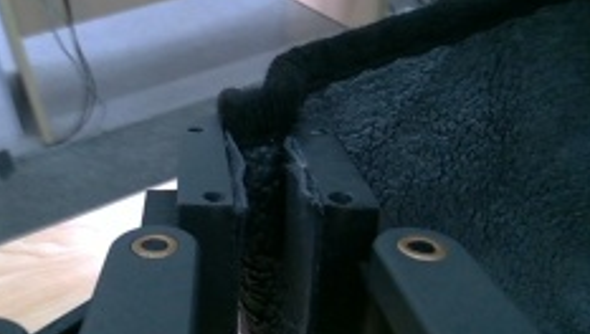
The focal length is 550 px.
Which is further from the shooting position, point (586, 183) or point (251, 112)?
point (586, 183)

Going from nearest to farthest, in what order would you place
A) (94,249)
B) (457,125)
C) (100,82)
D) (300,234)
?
1. (300,234)
2. (457,125)
3. (94,249)
4. (100,82)

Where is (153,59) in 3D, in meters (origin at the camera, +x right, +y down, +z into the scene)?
(-0.475, -0.361, 1.783)

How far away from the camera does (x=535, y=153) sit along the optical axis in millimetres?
125

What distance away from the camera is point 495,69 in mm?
117

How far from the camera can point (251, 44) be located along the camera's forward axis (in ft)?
6.113

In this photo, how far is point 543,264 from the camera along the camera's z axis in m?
0.132

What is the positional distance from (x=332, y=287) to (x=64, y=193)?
51.49 inches

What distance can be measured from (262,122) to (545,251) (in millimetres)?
73

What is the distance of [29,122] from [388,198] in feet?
5.230

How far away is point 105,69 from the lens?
5.706ft

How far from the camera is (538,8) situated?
0.115 meters

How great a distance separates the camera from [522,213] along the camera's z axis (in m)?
0.128

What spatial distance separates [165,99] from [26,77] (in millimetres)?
407

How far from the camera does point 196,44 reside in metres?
1.867

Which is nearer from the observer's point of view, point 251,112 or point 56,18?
point 251,112

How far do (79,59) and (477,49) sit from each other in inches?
59.30

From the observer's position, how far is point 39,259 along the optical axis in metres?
0.302

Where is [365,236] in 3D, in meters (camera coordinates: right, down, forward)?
(0.009, 0.010, 0.080)

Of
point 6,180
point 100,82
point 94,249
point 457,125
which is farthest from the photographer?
point 100,82

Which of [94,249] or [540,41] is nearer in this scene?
[540,41]

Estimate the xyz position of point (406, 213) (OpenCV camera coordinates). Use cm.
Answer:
(2.1, 0.9, 11.4)

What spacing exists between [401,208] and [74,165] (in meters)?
1.368
